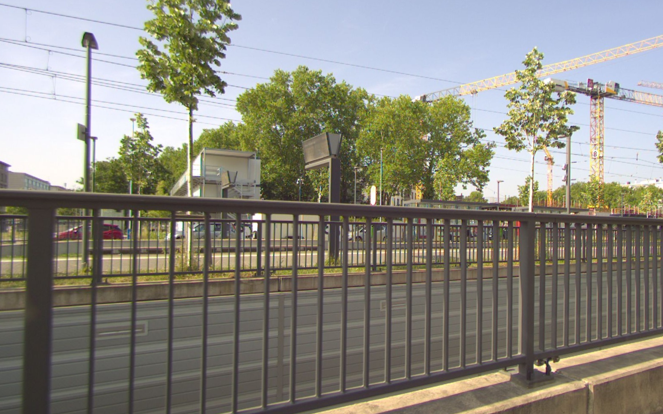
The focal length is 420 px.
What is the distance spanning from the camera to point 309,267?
31.9 ft

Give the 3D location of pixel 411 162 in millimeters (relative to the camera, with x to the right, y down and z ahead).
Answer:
(9410, -5040, 49019)

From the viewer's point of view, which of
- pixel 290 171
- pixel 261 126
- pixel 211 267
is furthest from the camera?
pixel 290 171

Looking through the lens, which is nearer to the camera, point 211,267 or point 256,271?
point 256,271

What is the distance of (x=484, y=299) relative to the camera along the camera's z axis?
9968mm

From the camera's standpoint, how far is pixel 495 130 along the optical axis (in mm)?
13375

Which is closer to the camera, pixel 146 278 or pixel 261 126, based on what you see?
pixel 146 278

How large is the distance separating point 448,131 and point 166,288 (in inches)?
2077

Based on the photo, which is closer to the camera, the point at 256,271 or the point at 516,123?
the point at 256,271

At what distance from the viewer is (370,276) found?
8570 mm

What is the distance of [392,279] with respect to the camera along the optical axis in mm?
8748

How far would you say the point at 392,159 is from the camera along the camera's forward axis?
169 feet

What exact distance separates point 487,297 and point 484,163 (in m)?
43.7

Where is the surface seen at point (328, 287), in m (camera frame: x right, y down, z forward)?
(-0.04, 1.49, 8.07)

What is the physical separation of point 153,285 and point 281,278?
2097 millimetres

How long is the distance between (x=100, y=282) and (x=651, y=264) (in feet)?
22.7

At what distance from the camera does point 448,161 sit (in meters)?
48.6

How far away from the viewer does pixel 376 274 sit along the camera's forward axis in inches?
339

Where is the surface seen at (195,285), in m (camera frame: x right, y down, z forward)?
(-2.22, 1.24, 7.03)

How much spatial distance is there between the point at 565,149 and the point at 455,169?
107ft

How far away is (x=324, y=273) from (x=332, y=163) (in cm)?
381

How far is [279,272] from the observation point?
7.87m

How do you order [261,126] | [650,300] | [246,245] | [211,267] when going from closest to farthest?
[650,300] → [211,267] → [246,245] → [261,126]
